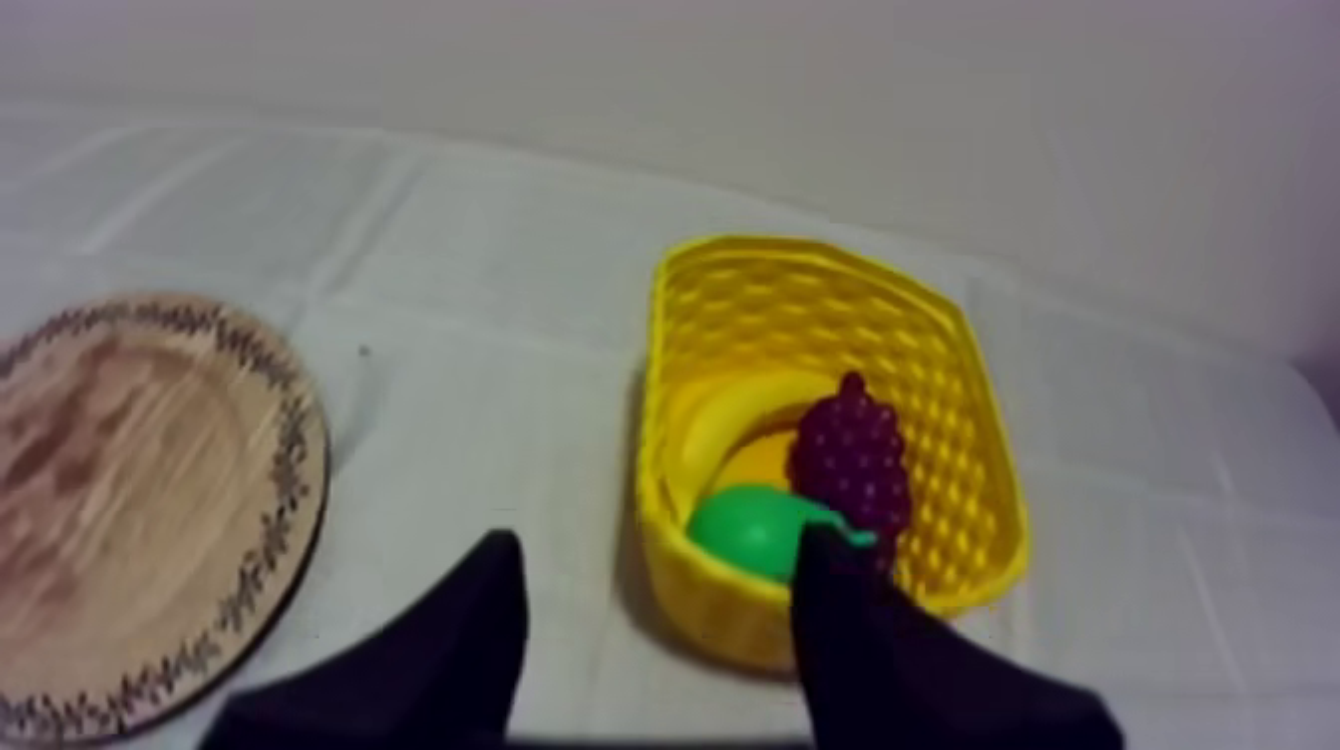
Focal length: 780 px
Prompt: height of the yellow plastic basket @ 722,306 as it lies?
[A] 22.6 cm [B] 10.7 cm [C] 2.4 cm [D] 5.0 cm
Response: [B] 10.7 cm

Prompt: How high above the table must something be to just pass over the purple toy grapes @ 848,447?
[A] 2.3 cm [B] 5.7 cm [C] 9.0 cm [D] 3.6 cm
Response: [B] 5.7 cm

